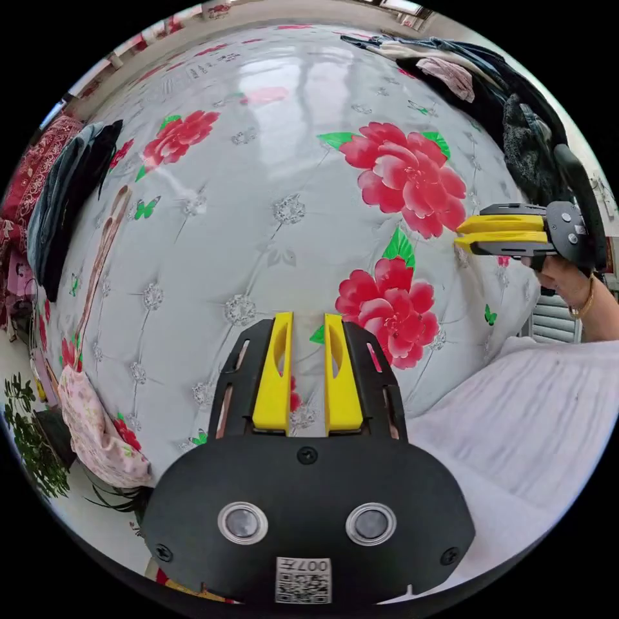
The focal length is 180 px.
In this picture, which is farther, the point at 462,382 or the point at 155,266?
the point at 462,382

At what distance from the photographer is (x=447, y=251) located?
0.261 meters

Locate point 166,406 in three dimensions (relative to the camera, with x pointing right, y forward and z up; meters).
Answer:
(-0.281, 0.255, -0.177)

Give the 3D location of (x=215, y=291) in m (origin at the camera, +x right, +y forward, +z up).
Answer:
(-0.145, 0.246, 0.034)

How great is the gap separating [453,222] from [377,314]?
9.79 inches

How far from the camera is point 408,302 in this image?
0.867 feet

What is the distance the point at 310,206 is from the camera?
244 mm

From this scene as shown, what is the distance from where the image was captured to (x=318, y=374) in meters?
0.265

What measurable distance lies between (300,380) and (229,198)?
30.6 cm

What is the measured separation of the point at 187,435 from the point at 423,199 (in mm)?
630

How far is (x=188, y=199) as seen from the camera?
0.229 m

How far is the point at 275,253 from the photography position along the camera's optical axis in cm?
24.7

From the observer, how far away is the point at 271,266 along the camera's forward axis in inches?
9.77

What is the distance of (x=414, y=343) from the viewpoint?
0.269m

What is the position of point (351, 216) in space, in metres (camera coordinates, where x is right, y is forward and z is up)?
(0.059, 0.248, 0.149)

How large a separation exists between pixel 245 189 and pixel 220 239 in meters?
0.091

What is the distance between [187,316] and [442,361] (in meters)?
0.442

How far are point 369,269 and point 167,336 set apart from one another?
34.4 centimetres

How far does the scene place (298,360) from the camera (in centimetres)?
26.1
